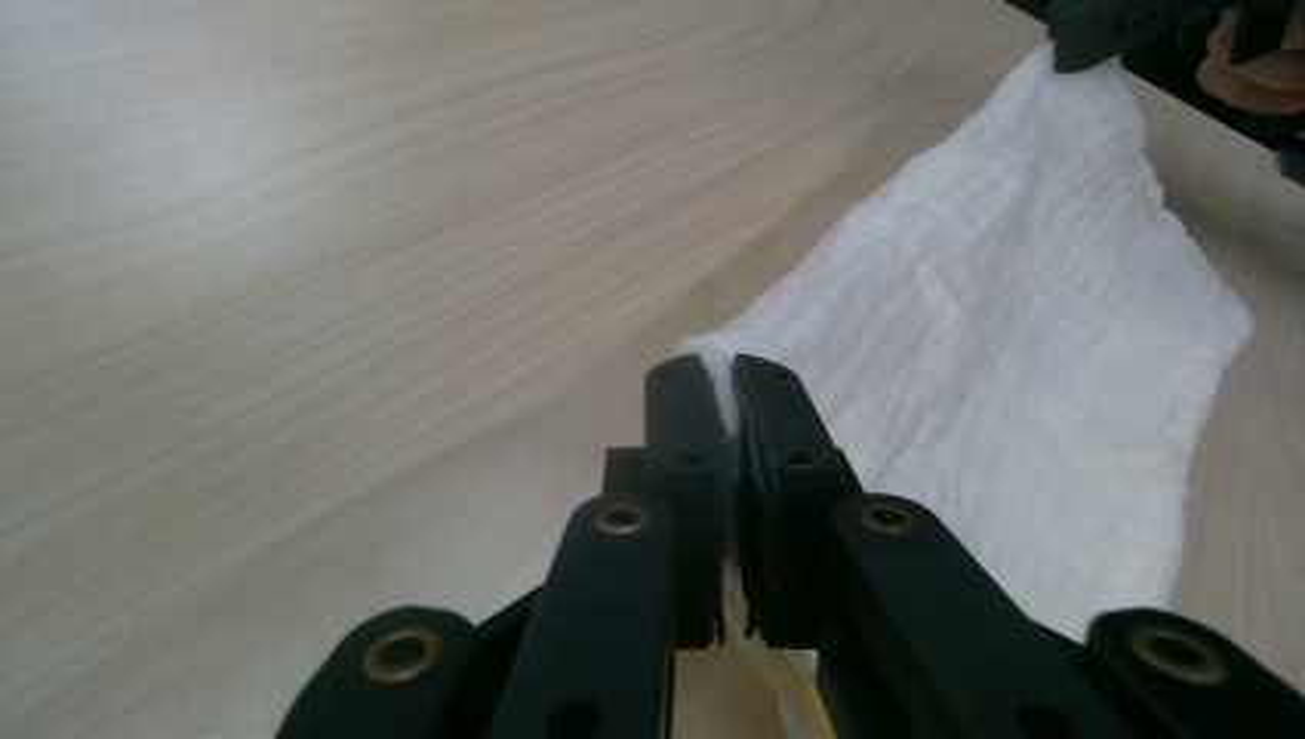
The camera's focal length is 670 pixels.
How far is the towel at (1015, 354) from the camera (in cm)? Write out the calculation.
Actual size: about 12.8 cm
Edges: (880, 192), (1181, 554)
Size in the image = sqrt((1181 - 880)^2 + (554 - 192)^2) = 471 px
Distance = focal length * actual size / size in the image = 670 * 12.8 / 471 = 18.2 cm
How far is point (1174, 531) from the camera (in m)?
0.182
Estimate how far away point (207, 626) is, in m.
0.117
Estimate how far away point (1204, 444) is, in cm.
22.4
